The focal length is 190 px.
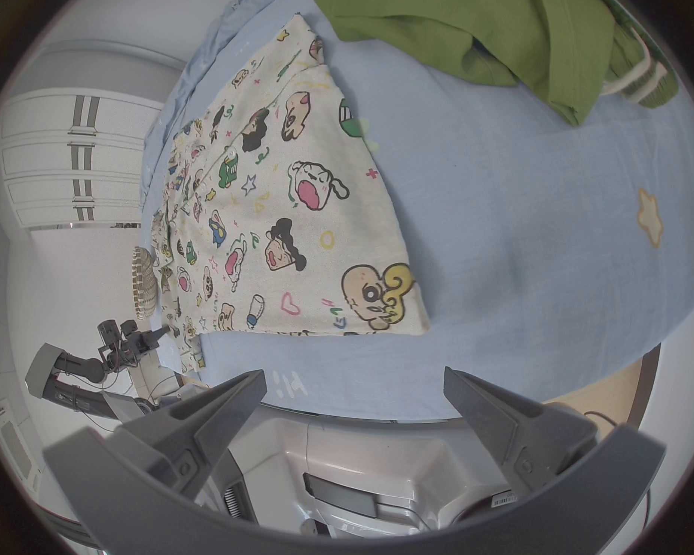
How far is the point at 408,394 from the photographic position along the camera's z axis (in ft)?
0.396

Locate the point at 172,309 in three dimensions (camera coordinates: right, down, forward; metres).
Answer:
(-0.414, 0.075, 0.360)

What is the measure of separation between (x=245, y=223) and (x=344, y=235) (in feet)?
0.400

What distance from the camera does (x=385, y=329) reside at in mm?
119

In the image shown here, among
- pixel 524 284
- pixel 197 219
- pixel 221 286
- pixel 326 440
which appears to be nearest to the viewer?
pixel 524 284

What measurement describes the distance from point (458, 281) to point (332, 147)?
4.68 inches

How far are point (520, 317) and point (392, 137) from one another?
138mm

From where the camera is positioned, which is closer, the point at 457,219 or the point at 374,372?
the point at 457,219

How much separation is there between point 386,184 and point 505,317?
11.0 cm

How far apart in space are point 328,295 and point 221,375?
0.286 meters

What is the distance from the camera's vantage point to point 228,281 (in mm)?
216

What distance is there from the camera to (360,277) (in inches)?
4.77

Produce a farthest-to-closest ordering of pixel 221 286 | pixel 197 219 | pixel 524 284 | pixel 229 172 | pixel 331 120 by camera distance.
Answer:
1. pixel 197 219
2. pixel 221 286
3. pixel 229 172
4. pixel 331 120
5. pixel 524 284

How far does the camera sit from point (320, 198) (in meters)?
0.128

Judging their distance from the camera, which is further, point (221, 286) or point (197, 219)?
point (197, 219)

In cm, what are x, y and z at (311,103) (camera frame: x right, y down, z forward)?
(-2.8, -13.6, 11.9)

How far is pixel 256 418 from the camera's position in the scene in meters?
0.203

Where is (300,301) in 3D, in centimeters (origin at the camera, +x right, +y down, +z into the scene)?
(-3.7, 1.9, 15.2)

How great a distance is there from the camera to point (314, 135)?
0.393 feet

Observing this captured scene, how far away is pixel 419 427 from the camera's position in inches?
4.69

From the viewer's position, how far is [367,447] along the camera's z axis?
130 millimetres

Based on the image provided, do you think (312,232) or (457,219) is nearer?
(457,219)

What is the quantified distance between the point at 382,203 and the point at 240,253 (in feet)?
0.527
